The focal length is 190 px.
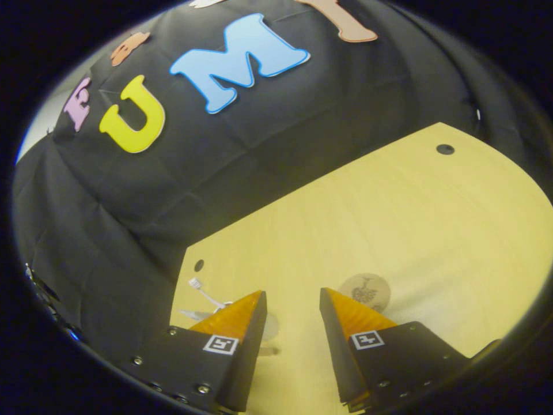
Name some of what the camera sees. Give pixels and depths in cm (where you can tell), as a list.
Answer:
- toothbrush (204, 293)
- coaster (365, 291): 24.6 cm

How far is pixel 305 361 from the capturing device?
0.652 ft

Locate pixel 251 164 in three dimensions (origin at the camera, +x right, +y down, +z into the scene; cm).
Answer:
(-8.2, -16.2, 61.0)

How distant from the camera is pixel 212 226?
2.631 feet

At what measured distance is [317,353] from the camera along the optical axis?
202 mm

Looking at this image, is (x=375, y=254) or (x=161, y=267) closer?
(x=375, y=254)

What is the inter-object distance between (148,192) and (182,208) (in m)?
0.18

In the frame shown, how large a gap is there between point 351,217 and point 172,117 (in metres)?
0.63

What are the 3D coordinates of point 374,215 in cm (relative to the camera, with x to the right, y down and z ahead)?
(20.1, 1.5, 35.5)

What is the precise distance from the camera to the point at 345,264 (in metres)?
0.31

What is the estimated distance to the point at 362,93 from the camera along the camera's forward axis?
0.43 m

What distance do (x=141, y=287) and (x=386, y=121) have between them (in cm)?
135.9

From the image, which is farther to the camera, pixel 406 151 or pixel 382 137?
pixel 382 137

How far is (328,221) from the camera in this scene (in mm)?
425

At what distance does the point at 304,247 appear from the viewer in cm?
40.3

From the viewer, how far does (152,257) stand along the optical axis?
37.42 inches

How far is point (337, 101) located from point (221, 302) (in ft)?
2.29

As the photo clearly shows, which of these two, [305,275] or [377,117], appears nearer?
[305,275]
